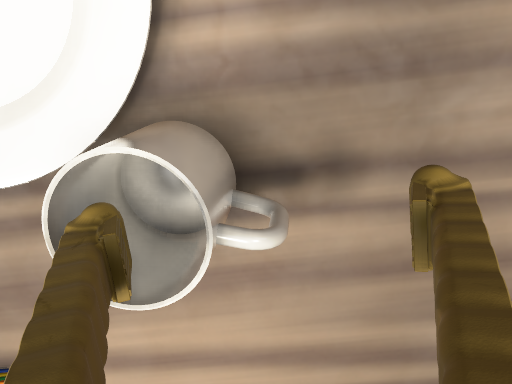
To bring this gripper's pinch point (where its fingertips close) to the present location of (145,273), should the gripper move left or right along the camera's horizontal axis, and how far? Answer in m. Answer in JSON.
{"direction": "left", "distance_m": 0.069}

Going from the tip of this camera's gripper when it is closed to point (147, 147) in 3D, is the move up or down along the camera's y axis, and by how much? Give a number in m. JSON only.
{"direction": "up", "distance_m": 0.036}

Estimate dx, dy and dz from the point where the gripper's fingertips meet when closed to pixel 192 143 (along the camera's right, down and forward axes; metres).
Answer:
(-0.041, -0.042, 0.022)

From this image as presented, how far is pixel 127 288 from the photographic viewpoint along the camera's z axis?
7.93 inches

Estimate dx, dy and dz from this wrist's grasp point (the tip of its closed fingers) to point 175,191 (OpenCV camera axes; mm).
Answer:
(-60, -15, 76)

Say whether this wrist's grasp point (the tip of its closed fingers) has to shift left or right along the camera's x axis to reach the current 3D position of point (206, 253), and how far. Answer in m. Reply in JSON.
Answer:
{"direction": "left", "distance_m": 0.029}

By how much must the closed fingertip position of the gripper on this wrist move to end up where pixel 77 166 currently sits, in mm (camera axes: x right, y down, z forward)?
(-93, -27, -9)

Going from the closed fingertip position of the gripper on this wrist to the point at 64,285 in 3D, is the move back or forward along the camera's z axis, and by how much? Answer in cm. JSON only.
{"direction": "back", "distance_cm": 7.7}

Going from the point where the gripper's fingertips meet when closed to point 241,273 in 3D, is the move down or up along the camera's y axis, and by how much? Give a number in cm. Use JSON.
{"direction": "down", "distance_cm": 4.5}

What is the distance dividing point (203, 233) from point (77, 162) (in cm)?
11.2

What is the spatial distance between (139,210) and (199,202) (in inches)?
4.61

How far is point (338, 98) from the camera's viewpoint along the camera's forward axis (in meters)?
0.30

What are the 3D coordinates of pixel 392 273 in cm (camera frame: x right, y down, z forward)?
(9.9, 5.9, 33.1)

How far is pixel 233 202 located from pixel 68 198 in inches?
3.78

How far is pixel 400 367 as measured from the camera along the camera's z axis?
0.35 metres

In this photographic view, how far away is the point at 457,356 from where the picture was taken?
9.7cm

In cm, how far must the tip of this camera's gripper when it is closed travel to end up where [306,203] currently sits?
9.0

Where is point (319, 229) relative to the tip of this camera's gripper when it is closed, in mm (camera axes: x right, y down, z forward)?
(40, 12, 90)

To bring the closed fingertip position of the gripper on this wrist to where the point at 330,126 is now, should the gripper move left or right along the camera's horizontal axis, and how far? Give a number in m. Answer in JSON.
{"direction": "right", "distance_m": 0.044}

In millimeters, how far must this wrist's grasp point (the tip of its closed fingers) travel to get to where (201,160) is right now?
48
